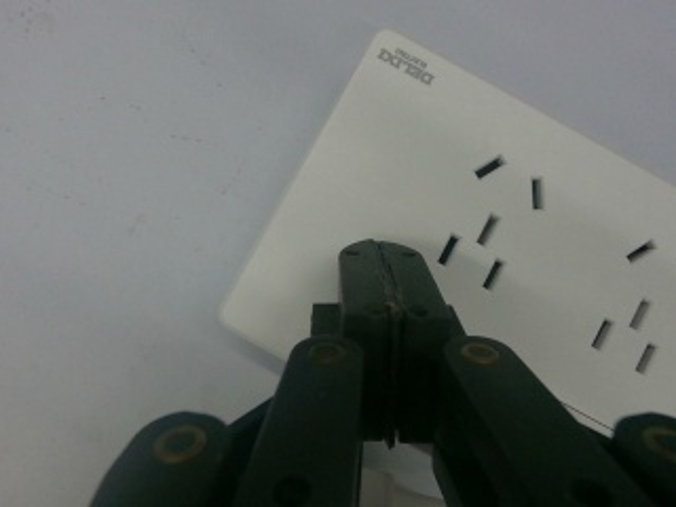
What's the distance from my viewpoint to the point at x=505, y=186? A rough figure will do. 11 centimetres
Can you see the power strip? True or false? True
